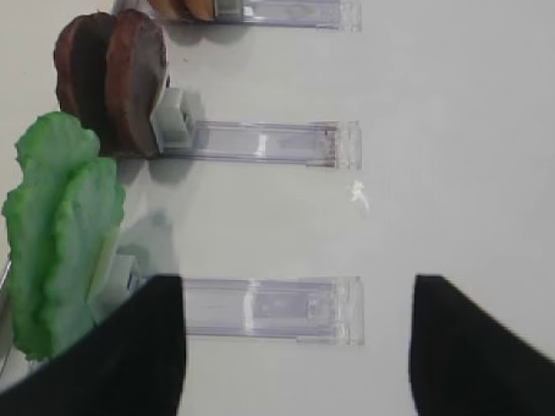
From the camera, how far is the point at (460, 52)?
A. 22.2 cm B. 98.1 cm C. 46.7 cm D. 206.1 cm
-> C. 46.7 cm
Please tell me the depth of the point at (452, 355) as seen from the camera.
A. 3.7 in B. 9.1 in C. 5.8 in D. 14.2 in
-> A. 3.7 in
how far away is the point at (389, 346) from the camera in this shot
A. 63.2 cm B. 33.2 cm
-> B. 33.2 cm
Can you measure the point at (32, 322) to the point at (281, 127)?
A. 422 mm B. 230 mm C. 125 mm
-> B. 230 mm
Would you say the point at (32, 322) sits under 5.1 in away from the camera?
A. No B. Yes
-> A. No
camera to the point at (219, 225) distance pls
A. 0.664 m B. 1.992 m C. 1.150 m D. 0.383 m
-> D. 0.383 m
